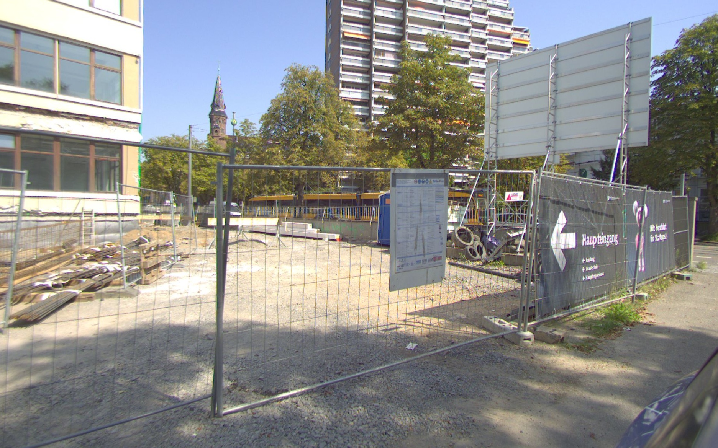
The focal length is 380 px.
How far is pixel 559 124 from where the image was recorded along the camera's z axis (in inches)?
494

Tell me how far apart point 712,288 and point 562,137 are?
20.2ft

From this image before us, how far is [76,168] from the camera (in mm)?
26914

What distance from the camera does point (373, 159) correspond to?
47067 millimetres

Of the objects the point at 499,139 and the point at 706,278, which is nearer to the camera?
the point at 706,278

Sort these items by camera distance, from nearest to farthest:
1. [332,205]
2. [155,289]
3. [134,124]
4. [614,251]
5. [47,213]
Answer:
[332,205] < [614,251] < [155,289] < [47,213] < [134,124]

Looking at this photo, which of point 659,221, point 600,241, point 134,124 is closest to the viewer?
point 600,241

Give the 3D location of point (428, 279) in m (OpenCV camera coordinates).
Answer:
(1.58, 1.21, 8.75)

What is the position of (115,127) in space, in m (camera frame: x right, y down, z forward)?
(-11.93, -4.55, 18.33)

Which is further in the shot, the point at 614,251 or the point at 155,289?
the point at 155,289

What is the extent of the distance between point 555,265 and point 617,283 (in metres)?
2.33

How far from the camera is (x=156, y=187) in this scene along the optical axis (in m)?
58.9

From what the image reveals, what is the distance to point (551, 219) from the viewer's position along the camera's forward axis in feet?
16.2

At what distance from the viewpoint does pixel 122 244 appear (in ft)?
44.7

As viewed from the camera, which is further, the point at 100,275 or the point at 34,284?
the point at 100,275

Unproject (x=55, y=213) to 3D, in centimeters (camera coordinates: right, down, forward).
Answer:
(-1369, -45, 1687)

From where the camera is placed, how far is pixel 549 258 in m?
4.90

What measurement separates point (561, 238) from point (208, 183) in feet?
122

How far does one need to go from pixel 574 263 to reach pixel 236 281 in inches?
251

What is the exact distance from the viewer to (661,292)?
7351mm

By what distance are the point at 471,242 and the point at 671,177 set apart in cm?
2904

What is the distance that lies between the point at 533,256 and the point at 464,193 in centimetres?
2483

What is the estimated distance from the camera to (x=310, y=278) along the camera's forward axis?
8.63 m
